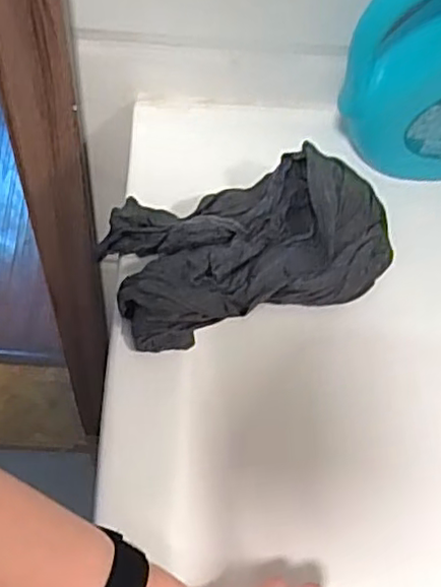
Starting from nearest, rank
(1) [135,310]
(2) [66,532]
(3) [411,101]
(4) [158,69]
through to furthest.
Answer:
(2) [66,532], (1) [135,310], (3) [411,101], (4) [158,69]

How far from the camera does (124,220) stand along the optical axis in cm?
48.0

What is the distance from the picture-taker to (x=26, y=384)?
51.89 inches

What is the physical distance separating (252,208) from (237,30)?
0.143m

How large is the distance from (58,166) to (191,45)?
0.172 metres

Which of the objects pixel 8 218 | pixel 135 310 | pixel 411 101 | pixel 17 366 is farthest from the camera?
pixel 8 218

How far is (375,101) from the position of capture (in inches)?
19.80

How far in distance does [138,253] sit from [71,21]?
7.04 inches

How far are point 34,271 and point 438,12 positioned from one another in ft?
3.842

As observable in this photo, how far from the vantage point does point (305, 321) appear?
0.498m

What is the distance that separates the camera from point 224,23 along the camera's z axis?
0.531m

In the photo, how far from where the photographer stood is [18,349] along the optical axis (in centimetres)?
138.5

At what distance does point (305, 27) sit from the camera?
0.553m

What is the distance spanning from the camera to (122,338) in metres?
0.458

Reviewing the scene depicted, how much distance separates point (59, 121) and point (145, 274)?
8.31 inches

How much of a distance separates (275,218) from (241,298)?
0.077m

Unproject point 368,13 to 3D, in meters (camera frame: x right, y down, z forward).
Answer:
(0.093, -0.176, 0.465)

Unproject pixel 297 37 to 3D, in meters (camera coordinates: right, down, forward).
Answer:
(0.057, -0.195, 0.555)

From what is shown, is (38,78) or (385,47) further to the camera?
(38,78)

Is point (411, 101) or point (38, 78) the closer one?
point (411, 101)

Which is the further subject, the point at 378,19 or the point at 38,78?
the point at 38,78

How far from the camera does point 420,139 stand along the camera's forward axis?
0.521m

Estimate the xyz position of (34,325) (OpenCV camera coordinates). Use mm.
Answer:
(-410, 71, 1421)
